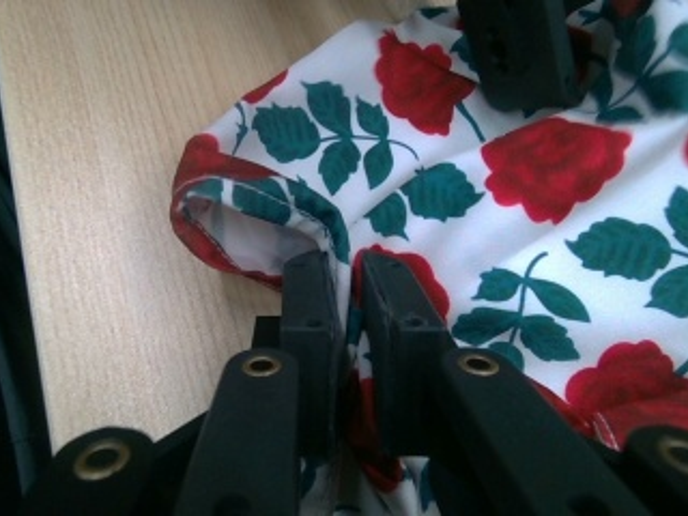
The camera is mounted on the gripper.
- Which of the two, pixel 379,56 or pixel 117,349, is further from the camera?
A: pixel 117,349 B: pixel 379,56
- B
- What's the depth to the cloth located at 534,170?
A: 12.8 cm B: 25.7 cm
- A
- depth check: pixel 179,110 beyond pixel 497,357?
A: Yes B: No
- A
